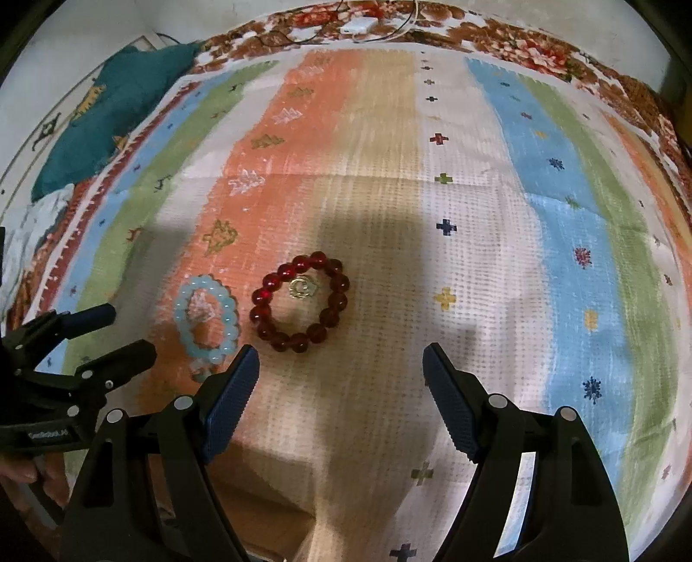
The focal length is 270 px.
Prompt: Let me know the depth of the spot at (333, 499). Reply in plain English.
Response: Roughly 12.3 cm.

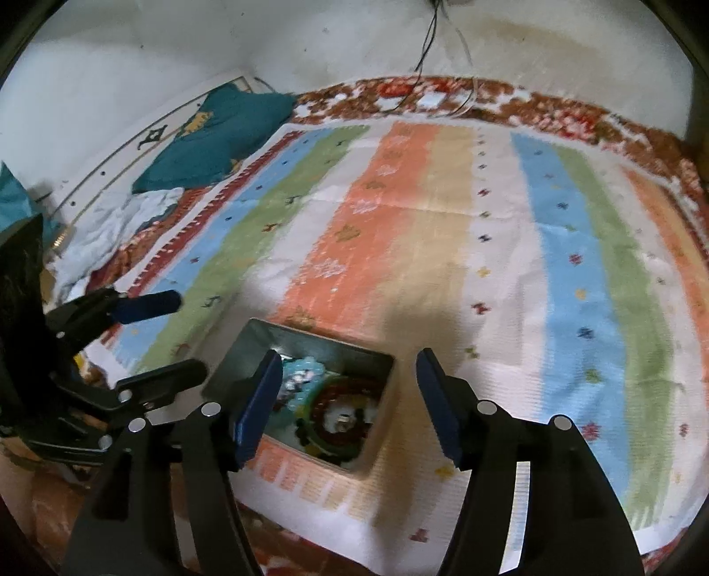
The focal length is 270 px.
Prompt: Let me know the depth of the spot at (301, 482). Reply in plain English.
Response: Roughly 18.9 cm.

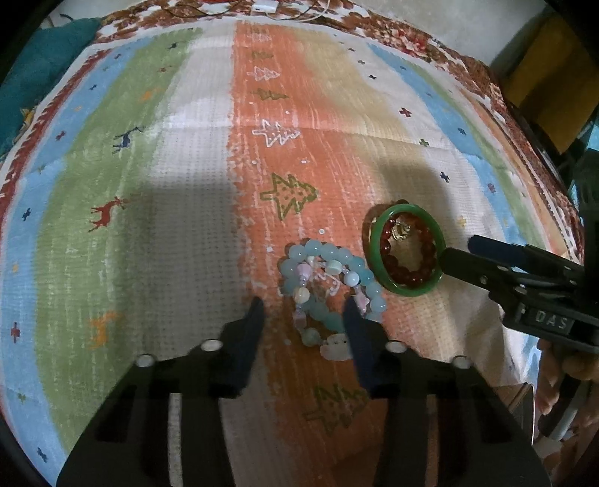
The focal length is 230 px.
Prompt: Let me know the depth of the spot at (269, 433). Reply in plain English.
Response: Roughly 10.0 cm.

